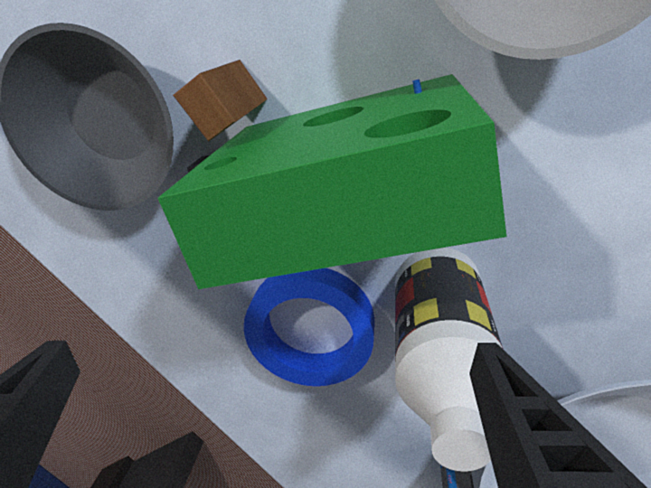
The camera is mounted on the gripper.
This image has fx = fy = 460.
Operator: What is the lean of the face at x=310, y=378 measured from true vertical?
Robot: 90°.
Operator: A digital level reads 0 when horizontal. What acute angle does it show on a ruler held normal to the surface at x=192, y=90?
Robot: 90°.
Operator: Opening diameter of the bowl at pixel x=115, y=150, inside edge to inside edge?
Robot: 11.6cm.
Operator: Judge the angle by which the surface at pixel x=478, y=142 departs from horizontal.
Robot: 0°.
